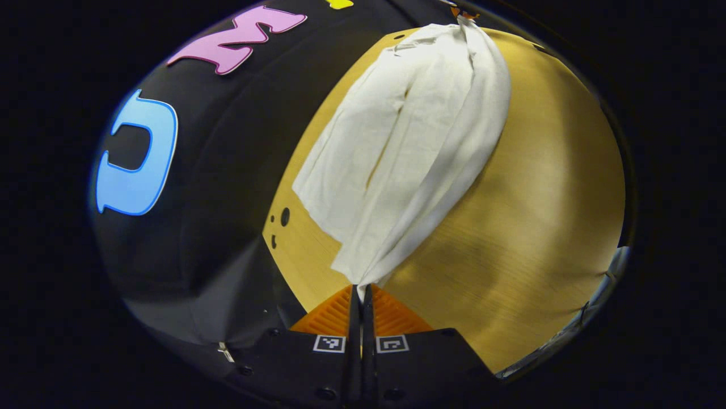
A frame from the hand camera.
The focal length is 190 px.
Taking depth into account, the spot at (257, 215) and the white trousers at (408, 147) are 51.5 centimetres apart.
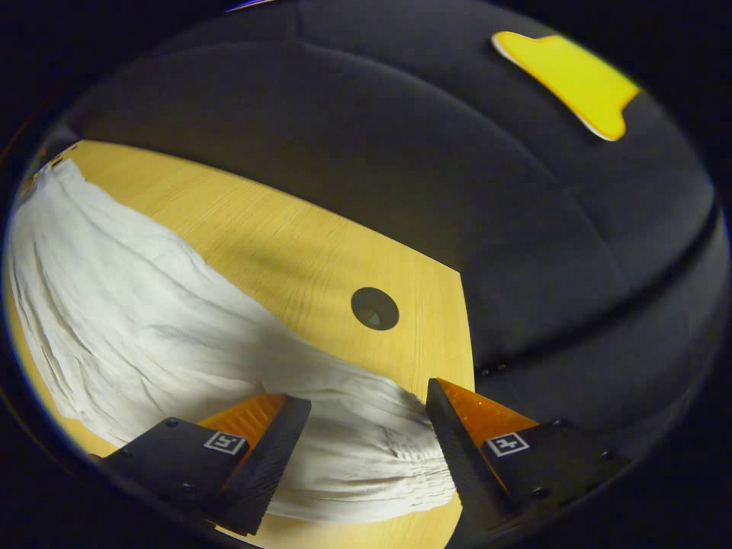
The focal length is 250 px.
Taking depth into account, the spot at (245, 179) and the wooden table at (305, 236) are 16.1 centimetres apart.
